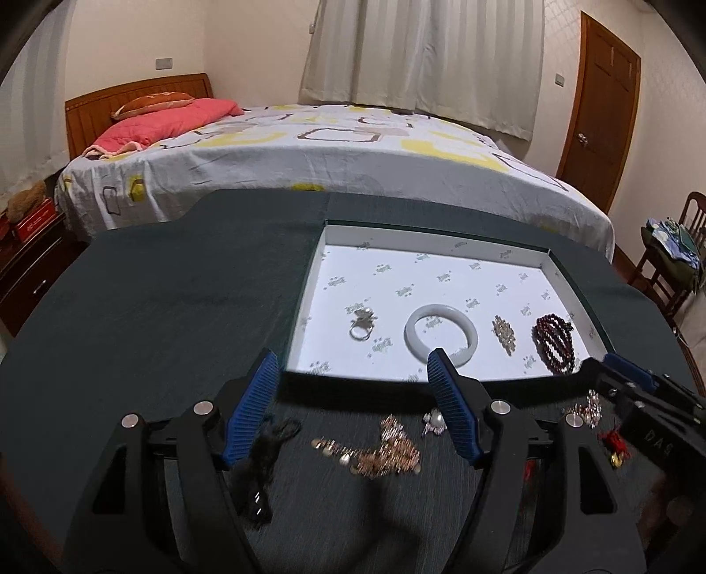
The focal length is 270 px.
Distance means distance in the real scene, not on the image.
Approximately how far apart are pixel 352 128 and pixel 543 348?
817 millimetres

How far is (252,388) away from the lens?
0.088 meters

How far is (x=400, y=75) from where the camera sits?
1.372 m

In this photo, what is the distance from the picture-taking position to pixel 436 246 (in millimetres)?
336

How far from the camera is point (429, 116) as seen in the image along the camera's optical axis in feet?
4.961

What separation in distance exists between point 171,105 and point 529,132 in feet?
7.436

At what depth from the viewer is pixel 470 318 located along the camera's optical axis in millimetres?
260

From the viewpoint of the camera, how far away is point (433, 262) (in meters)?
0.329

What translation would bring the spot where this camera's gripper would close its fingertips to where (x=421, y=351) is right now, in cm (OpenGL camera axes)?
(5.7, -2.0, -8.8)

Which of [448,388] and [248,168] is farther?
[248,168]

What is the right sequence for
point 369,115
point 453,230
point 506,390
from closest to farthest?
point 506,390 → point 453,230 → point 369,115

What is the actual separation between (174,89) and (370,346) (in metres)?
2.094

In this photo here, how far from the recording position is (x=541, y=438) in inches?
2.38

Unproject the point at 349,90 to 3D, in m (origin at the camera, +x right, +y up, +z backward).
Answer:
(-0.027, 1.324, -1.511)

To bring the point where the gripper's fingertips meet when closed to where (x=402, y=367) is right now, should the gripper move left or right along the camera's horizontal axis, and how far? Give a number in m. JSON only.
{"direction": "right", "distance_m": 0.041}

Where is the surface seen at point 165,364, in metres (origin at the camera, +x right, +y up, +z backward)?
(-0.167, -0.070, -0.192)

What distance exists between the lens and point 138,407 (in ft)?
0.510

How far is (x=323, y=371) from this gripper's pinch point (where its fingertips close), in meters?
0.086

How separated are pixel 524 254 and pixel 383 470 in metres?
0.334

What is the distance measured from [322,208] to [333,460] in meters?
0.402

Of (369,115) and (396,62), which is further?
(396,62)

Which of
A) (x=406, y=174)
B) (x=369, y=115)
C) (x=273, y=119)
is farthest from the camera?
(x=369, y=115)

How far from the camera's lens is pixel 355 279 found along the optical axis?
11.63 inches

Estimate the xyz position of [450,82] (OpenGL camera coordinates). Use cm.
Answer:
(64.0, 132.8, -133.9)

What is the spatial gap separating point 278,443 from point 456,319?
192 mm

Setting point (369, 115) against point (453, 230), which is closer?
point (453, 230)

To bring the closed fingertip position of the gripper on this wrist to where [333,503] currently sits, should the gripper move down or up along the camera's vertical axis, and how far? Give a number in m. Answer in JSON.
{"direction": "down", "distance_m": 0.103}
